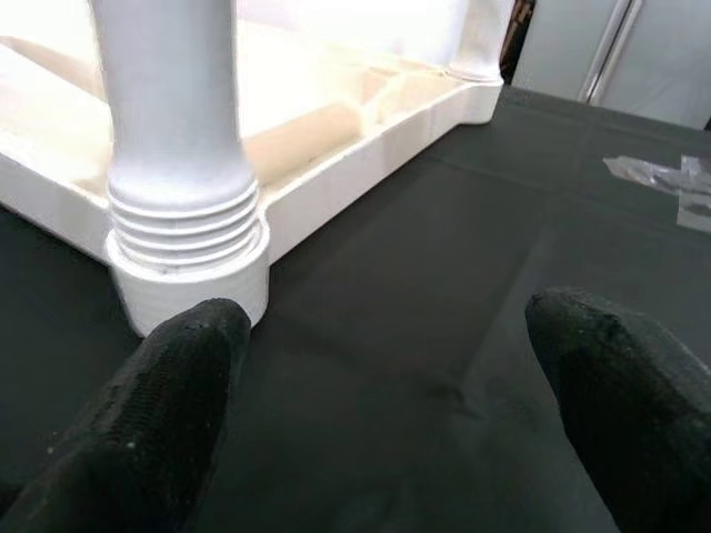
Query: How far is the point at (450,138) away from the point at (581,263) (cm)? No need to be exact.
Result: Roughly 18 cm.
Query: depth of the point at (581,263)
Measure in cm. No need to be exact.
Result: Roughly 25 cm.
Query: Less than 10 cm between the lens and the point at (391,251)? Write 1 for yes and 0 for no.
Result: 0
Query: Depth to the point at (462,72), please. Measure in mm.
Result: Roughly 398 mm.
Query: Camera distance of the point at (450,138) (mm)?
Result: 385 mm.
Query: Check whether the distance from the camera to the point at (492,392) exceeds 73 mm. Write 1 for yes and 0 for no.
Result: 1
